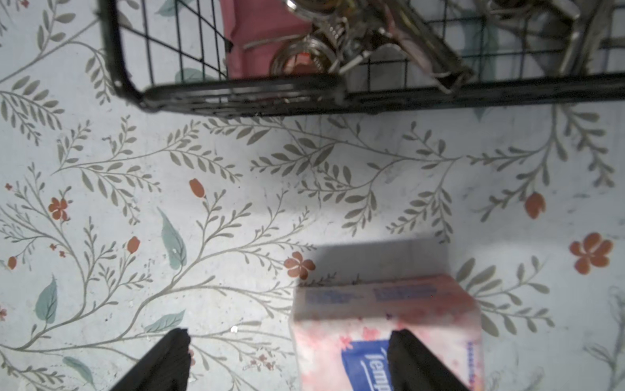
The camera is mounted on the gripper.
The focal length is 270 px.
[request] From the camera's point of view, is the pink packet at column 338, row 361 more than 30 cm away?
[reply] no
[request] I'd like to know the distance between the surface at column 595, row 214 and the surface at column 509, row 324.
[reply] 6.2 cm
[request] Does the gap between the lens and the surface at column 222, row 162 exceed 30 cm?
[reply] no
